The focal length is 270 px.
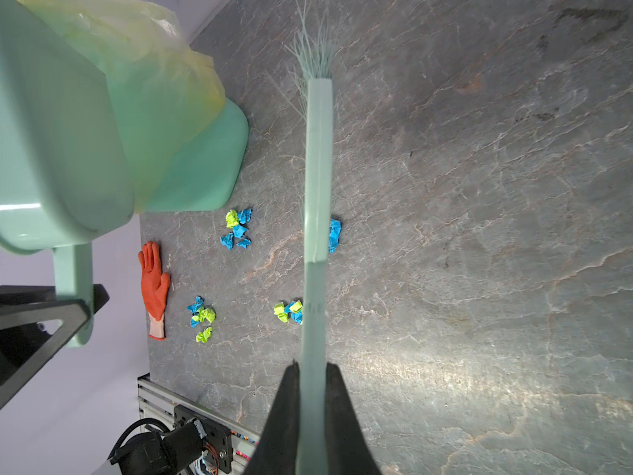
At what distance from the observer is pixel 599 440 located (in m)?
0.214

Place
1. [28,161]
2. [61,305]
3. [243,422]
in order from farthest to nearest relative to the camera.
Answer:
[243,422] → [61,305] → [28,161]

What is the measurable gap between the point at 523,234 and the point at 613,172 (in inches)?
2.70

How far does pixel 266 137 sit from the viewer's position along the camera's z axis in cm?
41.6

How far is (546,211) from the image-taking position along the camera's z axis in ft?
0.742

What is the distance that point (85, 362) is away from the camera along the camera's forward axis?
0.660 meters

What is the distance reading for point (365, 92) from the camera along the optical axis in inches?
12.46

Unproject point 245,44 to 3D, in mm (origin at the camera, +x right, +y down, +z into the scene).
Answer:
(-122, -308, 442)

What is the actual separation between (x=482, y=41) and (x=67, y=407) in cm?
101.6

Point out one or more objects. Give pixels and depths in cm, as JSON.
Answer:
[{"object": "brush handle", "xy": [315, 306], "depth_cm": 10.0}]

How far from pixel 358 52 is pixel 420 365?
0.345 m

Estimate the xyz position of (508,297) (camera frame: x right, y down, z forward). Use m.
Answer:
(0.171, 0.049, 0.243)

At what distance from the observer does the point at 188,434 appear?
52.1 cm

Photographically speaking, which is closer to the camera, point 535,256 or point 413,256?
point 535,256

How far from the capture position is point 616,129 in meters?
0.201

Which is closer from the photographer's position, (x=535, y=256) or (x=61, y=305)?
(x=61, y=305)

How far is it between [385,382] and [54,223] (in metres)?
0.325

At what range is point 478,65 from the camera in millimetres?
249
